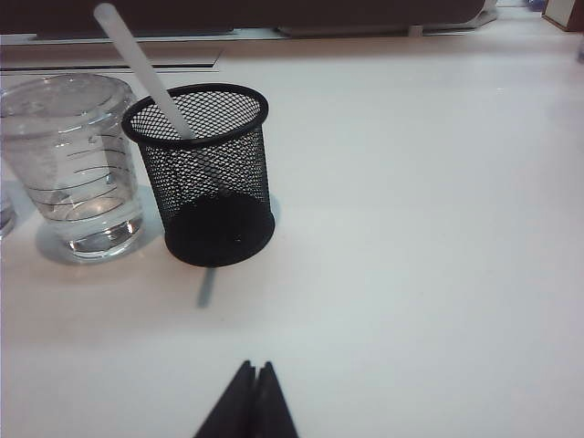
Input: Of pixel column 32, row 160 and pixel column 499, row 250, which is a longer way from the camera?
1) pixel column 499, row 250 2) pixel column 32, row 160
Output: 1) pixel column 499, row 250
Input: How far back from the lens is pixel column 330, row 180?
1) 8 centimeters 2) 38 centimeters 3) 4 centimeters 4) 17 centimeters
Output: 2) 38 centimeters
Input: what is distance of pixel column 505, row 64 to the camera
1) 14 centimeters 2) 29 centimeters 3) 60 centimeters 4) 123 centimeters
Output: 3) 60 centimeters
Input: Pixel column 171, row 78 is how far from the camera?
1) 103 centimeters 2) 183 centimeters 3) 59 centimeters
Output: 3) 59 centimeters
